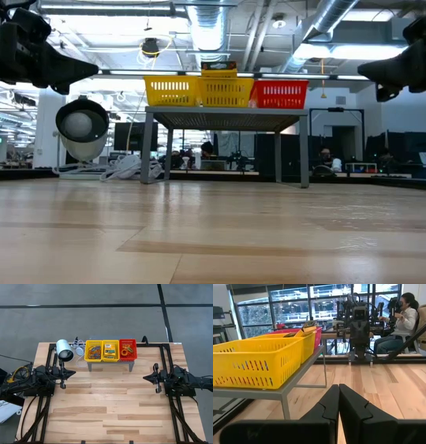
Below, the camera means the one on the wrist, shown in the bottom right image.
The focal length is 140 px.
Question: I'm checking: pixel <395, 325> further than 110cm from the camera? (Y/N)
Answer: Y

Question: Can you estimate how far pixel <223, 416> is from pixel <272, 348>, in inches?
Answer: 9.8in

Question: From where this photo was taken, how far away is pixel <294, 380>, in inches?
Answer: 9.3in

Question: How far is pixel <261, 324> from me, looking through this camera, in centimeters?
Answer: 437.3cm

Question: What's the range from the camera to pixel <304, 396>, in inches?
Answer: 18.9in

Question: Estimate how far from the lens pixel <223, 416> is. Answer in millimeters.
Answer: 385mm

